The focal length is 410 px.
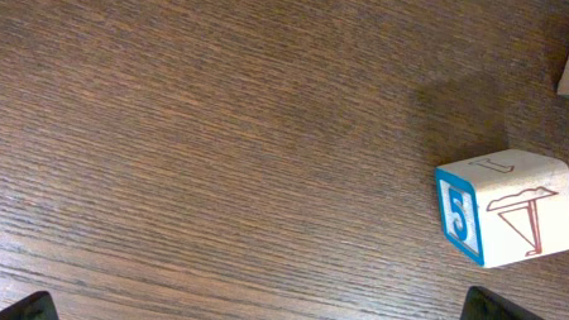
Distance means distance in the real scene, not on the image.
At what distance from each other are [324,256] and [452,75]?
0.276 feet

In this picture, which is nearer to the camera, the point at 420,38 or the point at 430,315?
the point at 420,38

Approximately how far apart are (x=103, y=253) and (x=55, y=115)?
56 mm

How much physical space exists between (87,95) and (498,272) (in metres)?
0.176

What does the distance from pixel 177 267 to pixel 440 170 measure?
0.108 metres

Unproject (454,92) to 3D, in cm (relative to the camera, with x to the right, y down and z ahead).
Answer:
(6.3, -2.5, 15.6)

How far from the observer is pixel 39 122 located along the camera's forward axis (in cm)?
14.7

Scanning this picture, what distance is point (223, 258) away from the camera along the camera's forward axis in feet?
0.531

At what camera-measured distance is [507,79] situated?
15.7cm

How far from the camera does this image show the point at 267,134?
154mm

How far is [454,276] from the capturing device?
6.71 inches

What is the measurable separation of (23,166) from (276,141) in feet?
0.315

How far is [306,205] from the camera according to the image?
0.160 meters

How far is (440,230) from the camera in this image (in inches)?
6.55

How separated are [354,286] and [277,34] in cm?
10.3

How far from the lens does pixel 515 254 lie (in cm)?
13.7

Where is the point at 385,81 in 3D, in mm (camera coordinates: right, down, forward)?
(37, -29, 154)

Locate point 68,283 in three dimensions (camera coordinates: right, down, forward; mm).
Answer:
(-87, 50, 159)

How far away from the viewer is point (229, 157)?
155mm

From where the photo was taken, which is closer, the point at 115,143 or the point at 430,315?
the point at 115,143
